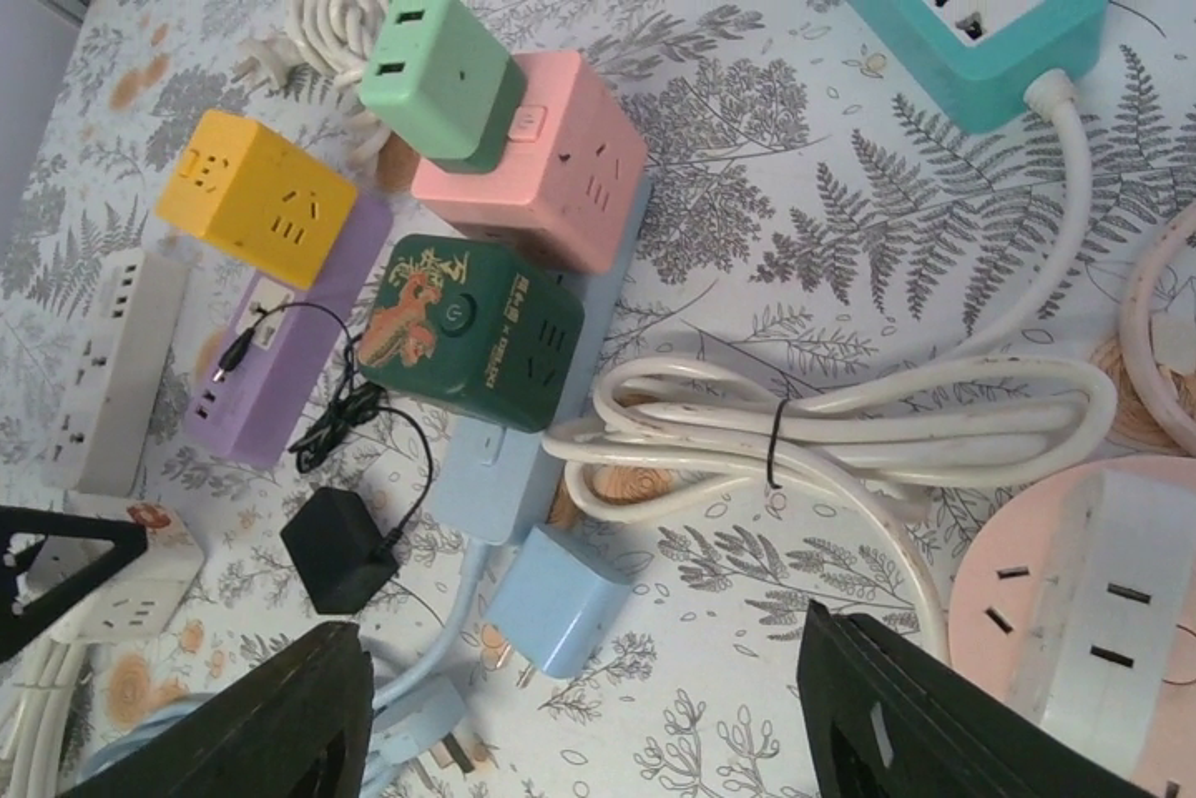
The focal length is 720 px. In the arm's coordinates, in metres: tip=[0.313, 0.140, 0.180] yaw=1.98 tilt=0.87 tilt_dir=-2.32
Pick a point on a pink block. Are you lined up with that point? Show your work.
Pink block: at (548, 203)
Going straight down, the gripper lands at: (824, 655)
Offset right in the picture ≈ -0.061 m
Offset up in the picture ≈ 0.145 m
Picture right, in the arm's axes = (cos(yaw), sin(yaw)) = (cos(1.98), sin(1.98)) = (-0.398, 0.917)
Picture up, in the arm's axes = (-sin(yaw), cos(yaw)) = (-0.917, -0.398)
Move = offset right * picture right + offset up * picture up = -0.061 * (-0.398, 0.917) + 0.145 * (-0.917, -0.398) = (-0.109, -0.114) m
Goal = tip + move = (0.313, 0.140) + (-0.109, -0.114) = (0.204, 0.026) m
Length of the move = sqrt((-0.109)^2 + (-0.114)^2) = 0.158 m
Lined up (within 0.02 m)? 0.158 >= 0.02, so no
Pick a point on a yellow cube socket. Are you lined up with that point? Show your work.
Yellow cube socket: at (256, 198)
Going straight down, the gripper lands at: (824, 655)
Offset right in the picture ≈ -0.214 m
Offset up in the picture ≈ 0.196 m
Picture right, in the arm's axes = (cos(yaw), sin(yaw)) = (cos(1.98), sin(1.98)) = (-0.398, 0.917)
Picture up, in the arm's axes = (-sin(yaw), cos(yaw)) = (-0.917, -0.398)
Move = offset right * picture right + offset up * picture up = -0.214 * (-0.398, 0.917) + 0.196 * (-0.917, -0.398) = (-0.095, -0.274) m
Goal = tip + move = (0.313, 0.140) + (-0.095, -0.274) = (0.218, -0.134) m
Length of the move = sqrt((-0.095)^2 + (-0.274)^2) = 0.290 m
Lined up (within 0.02 m)? 0.290 >= 0.02, so no
